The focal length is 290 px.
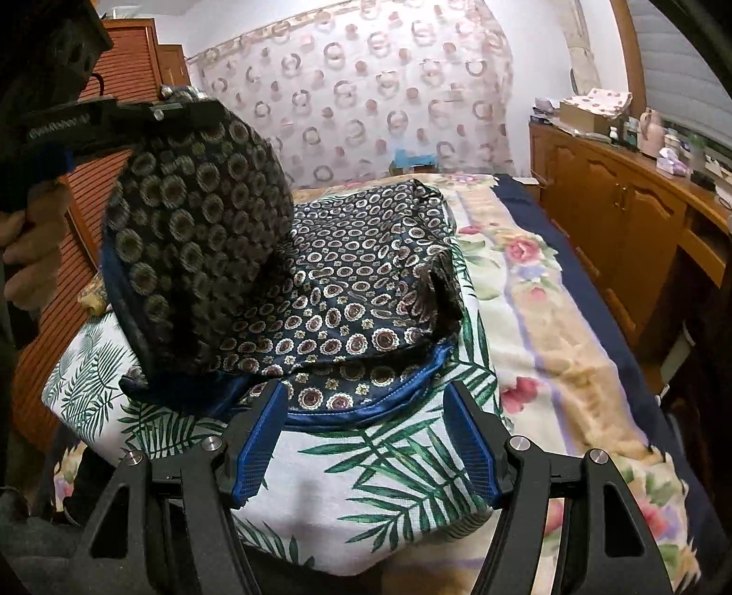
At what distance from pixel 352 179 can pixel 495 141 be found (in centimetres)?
111.8

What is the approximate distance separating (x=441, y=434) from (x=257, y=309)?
17.1 cm

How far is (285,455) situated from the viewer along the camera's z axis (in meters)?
0.145

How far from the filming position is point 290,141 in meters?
1.939

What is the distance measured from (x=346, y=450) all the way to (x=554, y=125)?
2.012 metres

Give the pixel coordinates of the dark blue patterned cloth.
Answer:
(368, 292)

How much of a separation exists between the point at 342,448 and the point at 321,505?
0.036m

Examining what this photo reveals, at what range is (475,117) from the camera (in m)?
1.690

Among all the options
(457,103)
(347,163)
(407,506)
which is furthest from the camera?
(347,163)

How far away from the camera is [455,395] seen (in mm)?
103

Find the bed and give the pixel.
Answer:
(547, 329)

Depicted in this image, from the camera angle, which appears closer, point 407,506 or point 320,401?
point 407,506

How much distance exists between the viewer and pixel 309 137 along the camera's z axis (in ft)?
6.281

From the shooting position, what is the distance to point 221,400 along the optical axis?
0.175m

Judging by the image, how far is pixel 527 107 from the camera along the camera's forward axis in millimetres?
1567

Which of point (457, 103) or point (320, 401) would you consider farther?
point (457, 103)

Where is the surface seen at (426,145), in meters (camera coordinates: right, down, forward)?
(0.430, -1.100, 1.883)

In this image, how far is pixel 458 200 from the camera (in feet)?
3.438

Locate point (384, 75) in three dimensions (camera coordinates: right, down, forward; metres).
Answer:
(0.122, -1.533, 1.598)
